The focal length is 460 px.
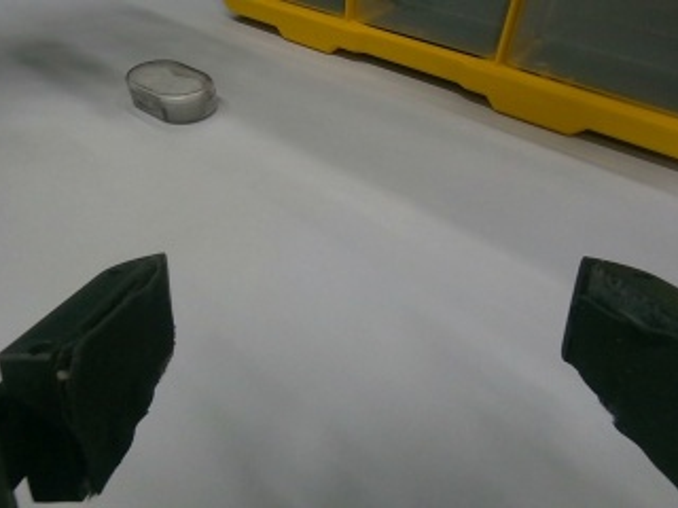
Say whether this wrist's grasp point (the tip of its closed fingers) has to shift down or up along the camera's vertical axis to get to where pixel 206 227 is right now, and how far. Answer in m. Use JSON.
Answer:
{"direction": "up", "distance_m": 0.021}

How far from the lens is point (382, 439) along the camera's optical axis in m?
0.153

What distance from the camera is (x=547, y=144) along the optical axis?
0.283 metres

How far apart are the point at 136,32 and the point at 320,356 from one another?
354 mm

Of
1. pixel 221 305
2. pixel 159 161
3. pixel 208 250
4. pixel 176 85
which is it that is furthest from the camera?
pixel 176 85

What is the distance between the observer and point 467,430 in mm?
156

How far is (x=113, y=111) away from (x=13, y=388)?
11.08 inches

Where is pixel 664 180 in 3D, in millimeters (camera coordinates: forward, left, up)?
(261, -180, 41)

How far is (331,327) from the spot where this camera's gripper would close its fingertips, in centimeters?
7.4

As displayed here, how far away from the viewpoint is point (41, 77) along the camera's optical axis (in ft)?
1.066

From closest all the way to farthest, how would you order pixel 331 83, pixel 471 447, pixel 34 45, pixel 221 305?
pixel 471 447 → pixel 221 305 → pixel 331 83 → pixel 34 45

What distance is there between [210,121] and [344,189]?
0.107 m

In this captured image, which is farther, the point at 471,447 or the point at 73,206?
the point at 73,206

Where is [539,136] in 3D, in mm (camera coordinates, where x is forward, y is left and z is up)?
(289, -124, 73)

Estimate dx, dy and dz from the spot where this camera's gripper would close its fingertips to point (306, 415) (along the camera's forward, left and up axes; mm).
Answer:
(45, 16, -47)

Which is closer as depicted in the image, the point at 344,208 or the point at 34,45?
the point at 344,208

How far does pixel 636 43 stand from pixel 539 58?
0.050 m

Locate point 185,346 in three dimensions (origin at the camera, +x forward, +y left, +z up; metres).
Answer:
(0.174, 0.059, -0.035)

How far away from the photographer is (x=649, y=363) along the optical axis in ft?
0.245

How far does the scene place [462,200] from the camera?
243 mm

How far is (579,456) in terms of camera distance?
0.152 meters

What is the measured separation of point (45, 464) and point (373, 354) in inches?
4.99

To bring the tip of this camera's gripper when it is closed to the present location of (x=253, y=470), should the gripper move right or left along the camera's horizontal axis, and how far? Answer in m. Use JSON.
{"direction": "left", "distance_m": 0.032}

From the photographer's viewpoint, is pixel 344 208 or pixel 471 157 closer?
pixel 344 208

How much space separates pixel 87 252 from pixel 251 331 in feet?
0.294

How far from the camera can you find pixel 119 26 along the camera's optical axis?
395 mm

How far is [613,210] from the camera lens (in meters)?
0.241
